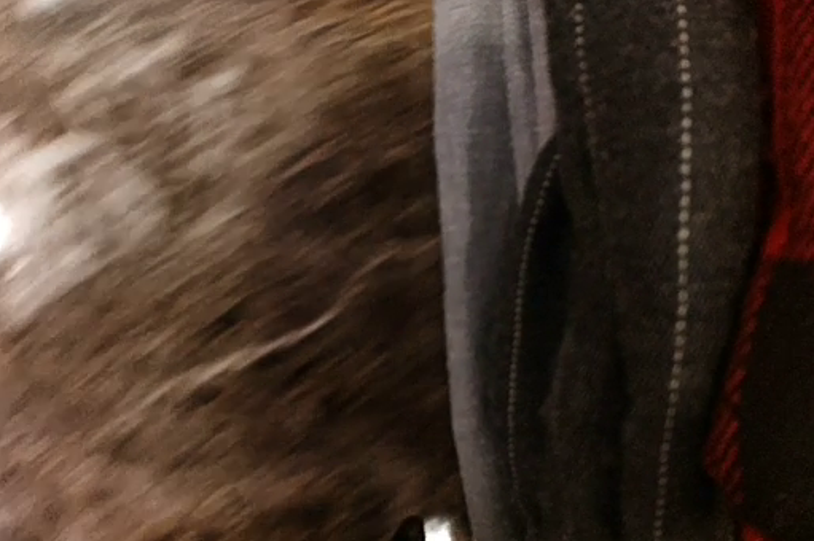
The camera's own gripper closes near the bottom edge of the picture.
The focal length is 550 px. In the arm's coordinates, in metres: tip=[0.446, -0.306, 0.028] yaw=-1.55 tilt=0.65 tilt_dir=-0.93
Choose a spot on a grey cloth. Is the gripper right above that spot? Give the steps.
Grey cloth: pixel (493, 89)
Spot straight below the gripper: (494, 536)
Gap right in the image ≈ -0.001 m
Gap up in the image ≈ 0.079 m
Image right, in the arm's axes = (cos(yaw), sin(yaw)) = (cos(-1.55), sin(-1.55)) = (0.021, -1.000)
Image up, in the arm's axes = (-sin(yaw), cos(yaw)) = (1.000, 0.021)
Move = gap right * image right + gap up * image up = -0.001 * (0.021, -1.000) + 0.079 * (1.000, 0.021) = (0.079, 0.003) m
Goal = tip + move = (0.446, -0.306) + (0.079, 0.003) = (0.525, -0.303) m
Length of the move = sqrt(0.079^2 + 0.003^2) = 0.079 m
Lined up (within 0.02 m)? 0.079 >= 0.02, so no
